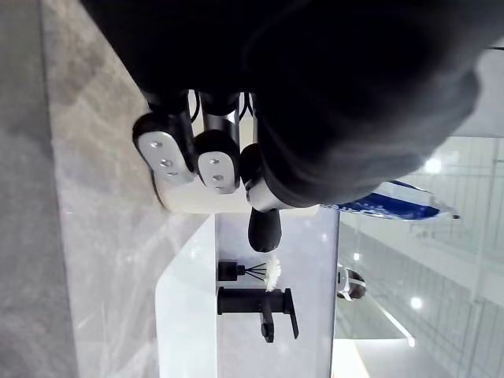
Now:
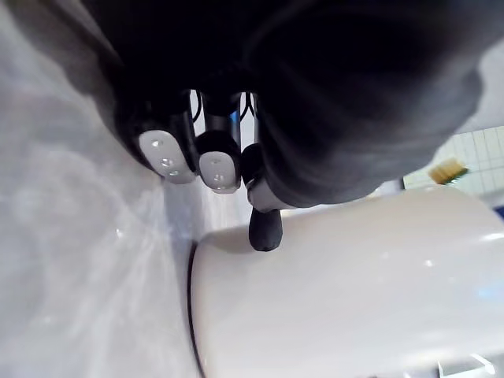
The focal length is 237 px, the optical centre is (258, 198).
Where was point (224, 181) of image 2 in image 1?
on the gripper
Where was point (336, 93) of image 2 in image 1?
on the gripper
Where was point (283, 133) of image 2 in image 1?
on the gripper
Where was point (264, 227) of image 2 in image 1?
on the gripper
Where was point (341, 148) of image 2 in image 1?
on the gripper
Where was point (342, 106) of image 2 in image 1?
on the gripper
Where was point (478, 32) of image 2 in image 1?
on the gripper
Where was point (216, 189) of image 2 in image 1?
on the gripper
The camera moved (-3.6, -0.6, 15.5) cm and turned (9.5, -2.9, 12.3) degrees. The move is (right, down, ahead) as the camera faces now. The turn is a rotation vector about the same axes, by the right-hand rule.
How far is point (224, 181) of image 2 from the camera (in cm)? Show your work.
Match in image 1: it moves with the camera, so can't triangulate
Depth by eye: about 11.5 cm
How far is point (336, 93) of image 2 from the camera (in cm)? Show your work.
Match in image 1: it moves with the camera, so can't triangulate
Depth by eye: about 4.9 cm
